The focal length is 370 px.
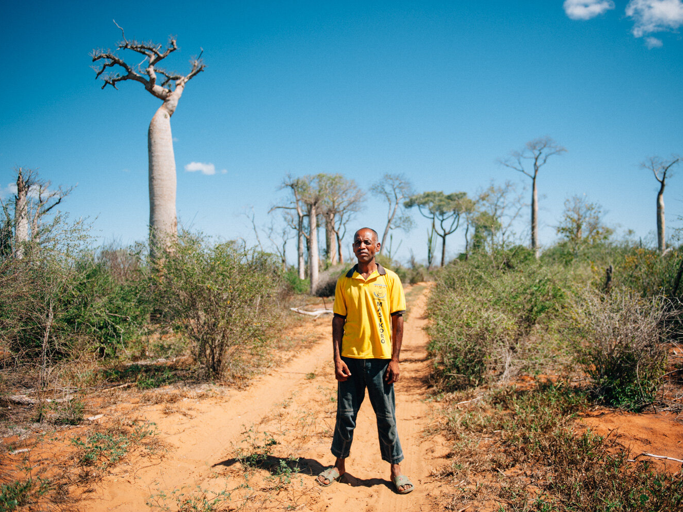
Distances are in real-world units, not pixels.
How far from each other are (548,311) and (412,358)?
2600mm

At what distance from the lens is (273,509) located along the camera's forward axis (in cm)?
261

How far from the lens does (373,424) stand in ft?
14.3

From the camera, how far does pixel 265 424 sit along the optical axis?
4.23m

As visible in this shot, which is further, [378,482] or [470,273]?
[470,273]

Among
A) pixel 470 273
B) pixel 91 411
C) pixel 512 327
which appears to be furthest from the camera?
pixel 470 273

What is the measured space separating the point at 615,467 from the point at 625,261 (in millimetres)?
8866

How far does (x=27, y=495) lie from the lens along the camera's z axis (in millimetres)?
2566

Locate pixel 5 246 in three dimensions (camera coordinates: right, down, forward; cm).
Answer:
(-413, -11, 465)

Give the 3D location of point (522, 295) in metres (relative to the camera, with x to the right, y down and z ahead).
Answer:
(3.10, 0.69, 6.16)

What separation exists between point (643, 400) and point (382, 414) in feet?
9.90

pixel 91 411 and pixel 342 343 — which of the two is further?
pixel 91 411

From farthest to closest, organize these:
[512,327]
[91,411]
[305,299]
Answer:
[305,299], [512,327], [91,411]

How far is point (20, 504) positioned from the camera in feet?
8.20

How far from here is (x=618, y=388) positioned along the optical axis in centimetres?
387

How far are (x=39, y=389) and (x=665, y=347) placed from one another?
7.06 meters

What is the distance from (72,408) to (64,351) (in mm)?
1383

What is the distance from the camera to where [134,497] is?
279 cm

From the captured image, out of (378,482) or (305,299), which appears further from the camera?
(305,299)

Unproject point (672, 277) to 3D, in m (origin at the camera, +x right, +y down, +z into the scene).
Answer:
(6.07, 0.41, 6.50)

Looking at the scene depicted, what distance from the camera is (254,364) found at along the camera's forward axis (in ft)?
21.2

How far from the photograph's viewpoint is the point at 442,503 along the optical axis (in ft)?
8.77

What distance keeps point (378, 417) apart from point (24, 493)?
8.13ft
